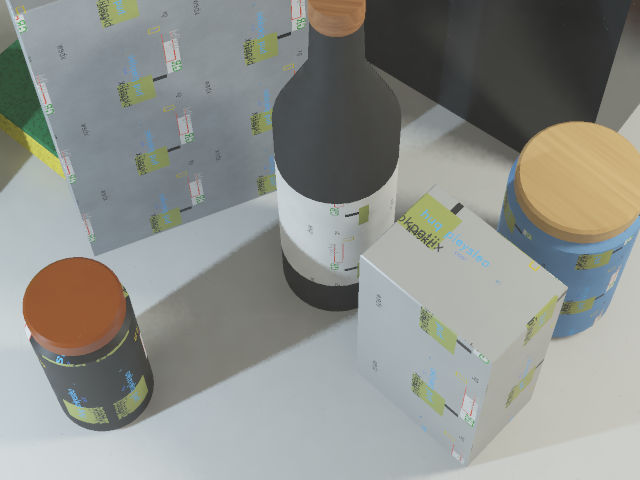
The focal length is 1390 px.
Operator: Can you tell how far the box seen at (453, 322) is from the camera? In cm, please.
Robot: 76.4
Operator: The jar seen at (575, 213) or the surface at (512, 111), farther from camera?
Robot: surface at (512, 111)
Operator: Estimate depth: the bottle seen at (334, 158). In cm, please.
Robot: 78.6
